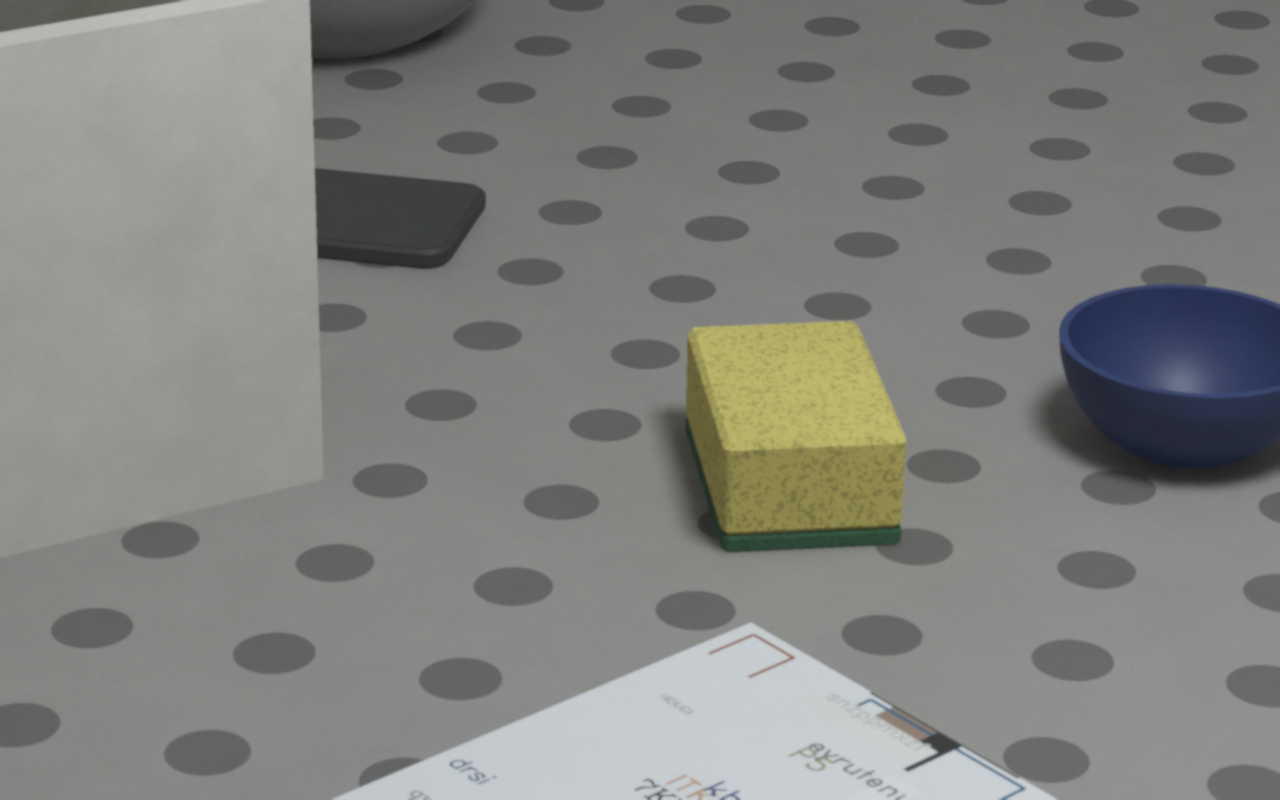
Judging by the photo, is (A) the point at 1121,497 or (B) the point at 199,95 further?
(A) the point at 1121,497

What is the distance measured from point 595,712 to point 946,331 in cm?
37.7

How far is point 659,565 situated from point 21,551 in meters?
0.203

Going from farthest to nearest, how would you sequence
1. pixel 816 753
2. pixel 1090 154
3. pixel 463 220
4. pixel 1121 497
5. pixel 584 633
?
pixel 1090 154
pixel 463 220
pixel 1121 497
pixel 584 633
pixel 816 753

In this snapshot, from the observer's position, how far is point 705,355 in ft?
3.827

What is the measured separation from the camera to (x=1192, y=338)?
122.5 cm

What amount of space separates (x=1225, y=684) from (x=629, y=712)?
213mm

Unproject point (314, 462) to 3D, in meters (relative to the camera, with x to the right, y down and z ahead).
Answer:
(-0.108, 0.021, 1.163)

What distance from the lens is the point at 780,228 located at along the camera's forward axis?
1.361 m

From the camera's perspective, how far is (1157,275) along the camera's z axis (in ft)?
4.351

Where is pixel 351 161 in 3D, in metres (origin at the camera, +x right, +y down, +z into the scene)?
(-0.116, -0.096, 1.416)

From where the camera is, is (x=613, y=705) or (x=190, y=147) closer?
(x=613, y=705)

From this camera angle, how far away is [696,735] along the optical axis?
3.050 ft

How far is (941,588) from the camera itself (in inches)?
43.57

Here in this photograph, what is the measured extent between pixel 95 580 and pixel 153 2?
0.204 meters

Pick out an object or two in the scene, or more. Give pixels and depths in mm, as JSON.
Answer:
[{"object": "bowl", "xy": [1180, 359], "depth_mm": 1225}]

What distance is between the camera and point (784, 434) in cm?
111.5

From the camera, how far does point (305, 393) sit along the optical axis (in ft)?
3.775
